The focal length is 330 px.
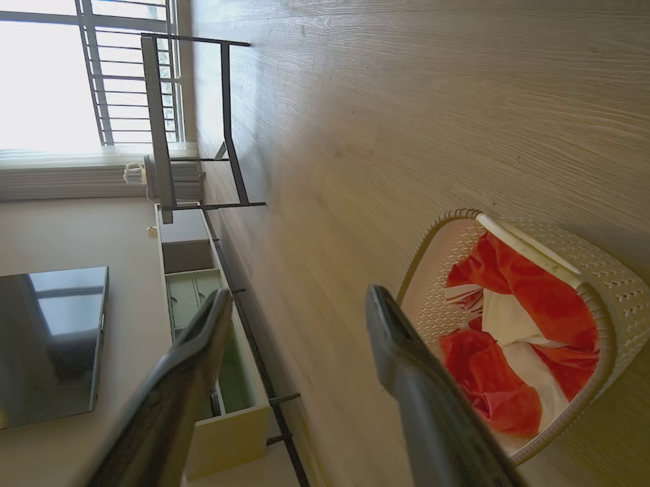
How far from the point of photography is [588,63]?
0.396m

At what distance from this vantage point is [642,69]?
35.2 cm

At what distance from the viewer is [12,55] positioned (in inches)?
99.51

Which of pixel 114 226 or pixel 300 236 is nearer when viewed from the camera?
pixel 300 236

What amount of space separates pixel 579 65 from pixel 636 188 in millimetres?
156

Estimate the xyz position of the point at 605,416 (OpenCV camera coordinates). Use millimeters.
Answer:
(331, 205, 410)

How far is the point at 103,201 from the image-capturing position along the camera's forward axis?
3160 mm

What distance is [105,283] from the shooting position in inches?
82.93

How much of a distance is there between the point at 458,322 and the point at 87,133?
12.660 feet

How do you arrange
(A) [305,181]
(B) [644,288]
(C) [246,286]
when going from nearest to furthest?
(B) [644,288]
(A) [305,181]
(C) [246,286]

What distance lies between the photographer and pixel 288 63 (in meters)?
1.188

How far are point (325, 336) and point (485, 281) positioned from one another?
75.5 cm

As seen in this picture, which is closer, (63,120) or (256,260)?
(256,260)

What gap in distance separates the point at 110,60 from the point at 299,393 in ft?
11.098

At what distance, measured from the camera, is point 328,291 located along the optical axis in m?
1.067

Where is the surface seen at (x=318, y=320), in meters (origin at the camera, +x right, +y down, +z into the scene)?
(-0.024, 0.265, 1.158)

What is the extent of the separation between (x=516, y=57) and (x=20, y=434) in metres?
2.125

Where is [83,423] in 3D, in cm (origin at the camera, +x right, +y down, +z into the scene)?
(-111.1, 83.6, 142.6)

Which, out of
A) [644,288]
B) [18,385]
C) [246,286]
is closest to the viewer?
[644,288]

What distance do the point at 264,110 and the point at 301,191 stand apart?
1.756 ft

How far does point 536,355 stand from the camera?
410 mm

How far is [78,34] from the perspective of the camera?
8.821 ft

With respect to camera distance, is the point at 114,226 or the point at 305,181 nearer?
the point at 305,181
